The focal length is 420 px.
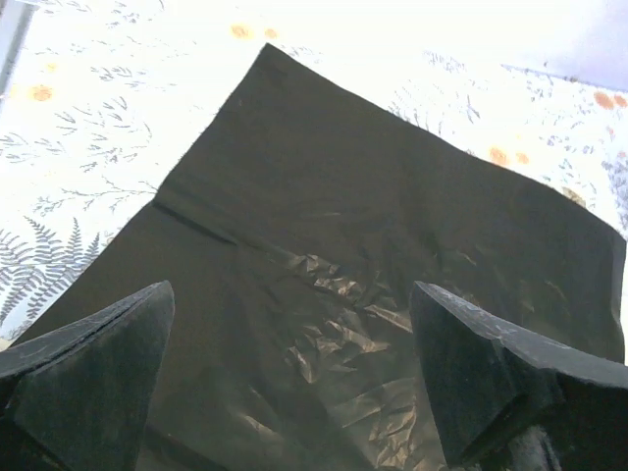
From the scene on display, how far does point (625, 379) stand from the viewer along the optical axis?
0.066 metres

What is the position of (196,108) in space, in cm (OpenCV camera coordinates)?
(-13.5, -14.6, 48.0)

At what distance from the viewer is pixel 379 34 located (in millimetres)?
630

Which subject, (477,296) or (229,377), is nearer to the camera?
(229,377)

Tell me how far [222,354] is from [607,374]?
342mm

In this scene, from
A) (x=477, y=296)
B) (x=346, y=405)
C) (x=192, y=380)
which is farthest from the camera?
(x=477, y=296)

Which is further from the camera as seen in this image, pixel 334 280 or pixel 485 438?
pixel 334 280

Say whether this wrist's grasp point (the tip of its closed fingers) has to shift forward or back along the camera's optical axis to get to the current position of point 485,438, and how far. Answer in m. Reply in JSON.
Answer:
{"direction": "back", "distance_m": 0.056}

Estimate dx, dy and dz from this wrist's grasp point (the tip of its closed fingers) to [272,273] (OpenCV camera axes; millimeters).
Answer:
(-34, 17, 272)

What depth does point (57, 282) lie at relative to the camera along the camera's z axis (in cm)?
36.1

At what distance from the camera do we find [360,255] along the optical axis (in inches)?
18.00

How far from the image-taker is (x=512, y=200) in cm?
55.7

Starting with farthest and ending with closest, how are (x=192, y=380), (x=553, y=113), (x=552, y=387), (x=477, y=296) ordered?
(x=553, y=113), (x=477, y=296), (x=192, y=380), (x=552, y=387)

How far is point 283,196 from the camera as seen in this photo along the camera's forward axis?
1.510ft

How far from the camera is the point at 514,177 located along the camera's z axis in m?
0.578

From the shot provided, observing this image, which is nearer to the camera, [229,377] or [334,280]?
[229,377]

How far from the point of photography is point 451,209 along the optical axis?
1.712ft

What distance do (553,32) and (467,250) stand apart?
0.406m

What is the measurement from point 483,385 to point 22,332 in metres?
0.374

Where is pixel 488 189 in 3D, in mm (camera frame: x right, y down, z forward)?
(224, -59, 553)

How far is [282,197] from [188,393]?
0.724 ft

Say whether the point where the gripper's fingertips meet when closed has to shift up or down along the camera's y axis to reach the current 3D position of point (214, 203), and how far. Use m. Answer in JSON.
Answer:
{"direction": "up", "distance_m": 0.053}

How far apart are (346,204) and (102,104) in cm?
28.9

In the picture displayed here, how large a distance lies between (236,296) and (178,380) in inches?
3.74

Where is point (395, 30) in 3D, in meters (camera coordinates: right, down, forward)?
(0.122, -0.305, 0.635)

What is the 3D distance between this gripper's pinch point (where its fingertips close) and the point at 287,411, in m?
0.260

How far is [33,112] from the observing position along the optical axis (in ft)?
1.378
